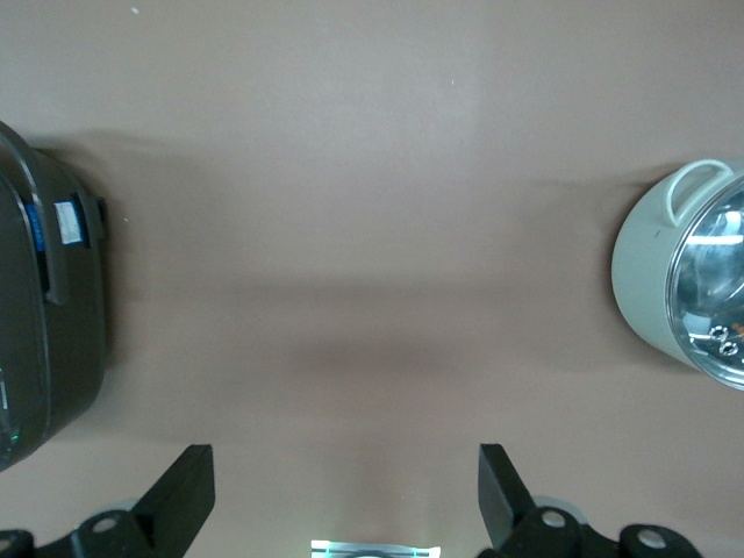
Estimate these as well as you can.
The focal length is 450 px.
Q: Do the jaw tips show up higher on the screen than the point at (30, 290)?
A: No
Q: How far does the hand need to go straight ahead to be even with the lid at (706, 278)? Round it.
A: 29 centimetres
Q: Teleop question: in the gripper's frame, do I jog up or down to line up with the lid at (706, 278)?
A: Up
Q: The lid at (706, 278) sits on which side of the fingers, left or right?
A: Right
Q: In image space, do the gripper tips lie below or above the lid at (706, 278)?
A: Below
